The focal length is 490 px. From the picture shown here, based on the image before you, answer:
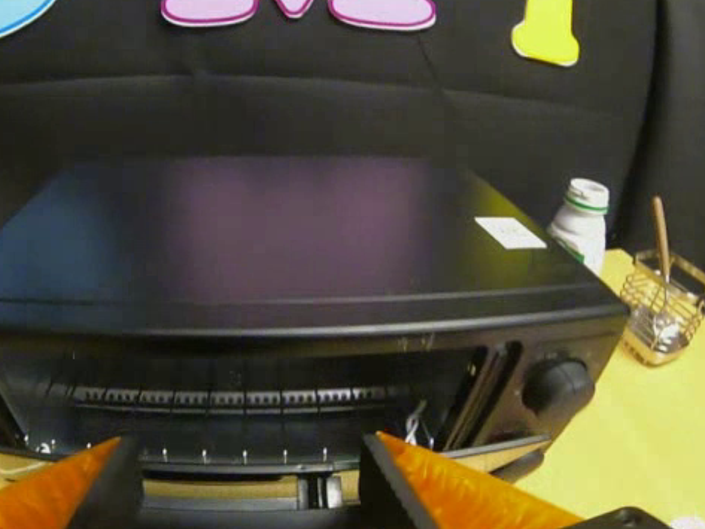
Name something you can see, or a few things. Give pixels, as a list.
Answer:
- door (242, 504)

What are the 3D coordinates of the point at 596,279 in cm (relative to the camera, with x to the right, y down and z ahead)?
(13.4, 1.0, 24.2)

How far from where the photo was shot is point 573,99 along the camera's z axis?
0.777 metres

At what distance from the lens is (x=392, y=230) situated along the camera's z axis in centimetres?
26.5

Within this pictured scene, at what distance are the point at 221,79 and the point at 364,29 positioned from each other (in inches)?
8.28

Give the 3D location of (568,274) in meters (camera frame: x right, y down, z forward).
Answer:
(0.116, 0.007, 0.243)

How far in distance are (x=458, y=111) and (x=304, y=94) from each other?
24.5 cm

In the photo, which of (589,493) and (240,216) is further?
(589,493)

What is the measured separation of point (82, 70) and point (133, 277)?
462 millimetres

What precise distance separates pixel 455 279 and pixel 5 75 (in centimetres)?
58.2

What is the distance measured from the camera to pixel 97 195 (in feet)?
0.887

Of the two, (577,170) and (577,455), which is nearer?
(577,455)

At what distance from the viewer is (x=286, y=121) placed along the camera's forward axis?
61.9cm

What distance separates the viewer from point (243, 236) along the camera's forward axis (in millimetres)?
242

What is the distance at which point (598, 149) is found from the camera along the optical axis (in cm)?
86.1

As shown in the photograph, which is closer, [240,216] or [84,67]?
[240,216]

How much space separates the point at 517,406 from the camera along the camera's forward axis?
0.251m

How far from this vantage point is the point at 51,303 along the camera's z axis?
17.0 cm
